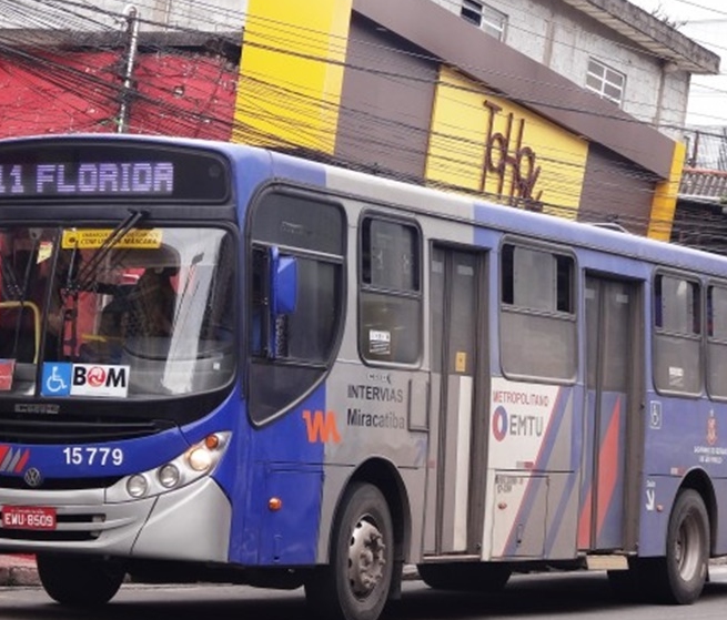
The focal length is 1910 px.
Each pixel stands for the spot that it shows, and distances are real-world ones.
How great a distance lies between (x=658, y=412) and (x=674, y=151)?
64.6 feet

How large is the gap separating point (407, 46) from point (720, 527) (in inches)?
499

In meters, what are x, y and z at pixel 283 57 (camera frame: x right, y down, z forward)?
(-1.09, -3.46, 26.09)

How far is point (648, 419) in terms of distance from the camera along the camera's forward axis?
15.9m

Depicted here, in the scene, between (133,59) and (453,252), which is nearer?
(453,252)

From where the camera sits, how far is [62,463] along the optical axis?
37.0 ft

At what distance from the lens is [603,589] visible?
715 inches

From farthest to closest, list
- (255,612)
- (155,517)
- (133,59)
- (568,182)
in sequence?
(568,182) > (133,59) > (255,612) > (155,517)

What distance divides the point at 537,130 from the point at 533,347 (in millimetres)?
17532

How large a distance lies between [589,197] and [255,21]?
8850mm

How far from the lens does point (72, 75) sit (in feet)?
81.5

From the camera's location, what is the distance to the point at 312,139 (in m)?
25.8

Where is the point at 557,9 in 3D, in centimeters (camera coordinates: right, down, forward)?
(357, -553, 3507)

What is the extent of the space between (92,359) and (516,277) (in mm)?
4016

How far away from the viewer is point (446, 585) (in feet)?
54.5

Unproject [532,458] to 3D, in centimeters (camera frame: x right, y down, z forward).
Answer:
(126, 111, 1426)

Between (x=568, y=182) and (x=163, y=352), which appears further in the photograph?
(x=568, y=182)

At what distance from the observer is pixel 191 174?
11500 mm

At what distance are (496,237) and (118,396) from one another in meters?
3.75

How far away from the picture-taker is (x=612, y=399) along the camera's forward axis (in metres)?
15.6

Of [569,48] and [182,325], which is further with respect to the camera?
[569,48]

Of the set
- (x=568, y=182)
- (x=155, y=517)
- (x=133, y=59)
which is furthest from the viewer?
(x=568, y=182)

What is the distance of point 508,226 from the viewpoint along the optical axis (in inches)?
554
